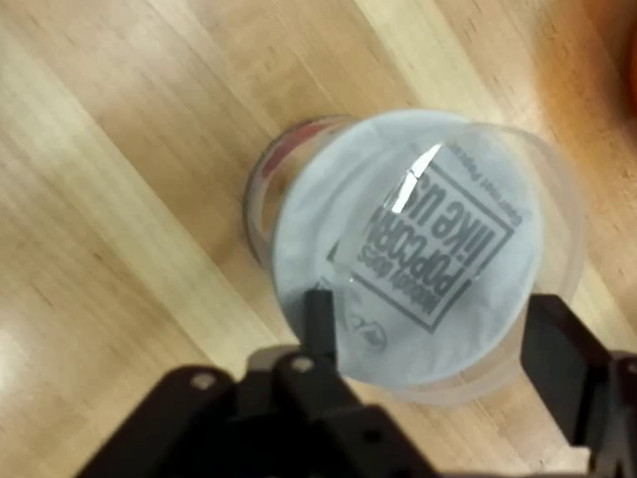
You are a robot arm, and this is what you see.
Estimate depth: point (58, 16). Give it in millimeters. About 223 millimeters
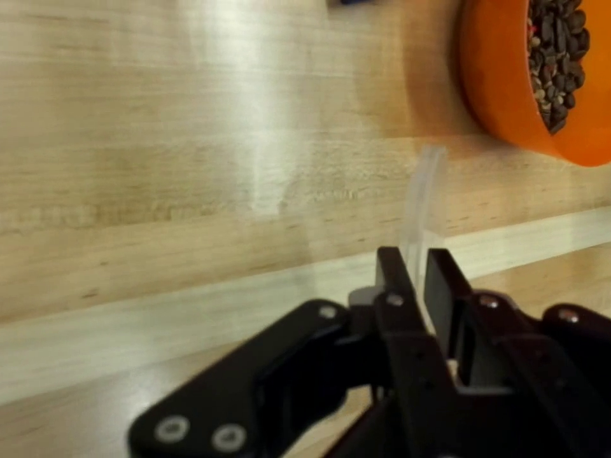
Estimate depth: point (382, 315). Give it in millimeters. About 118 millimeters
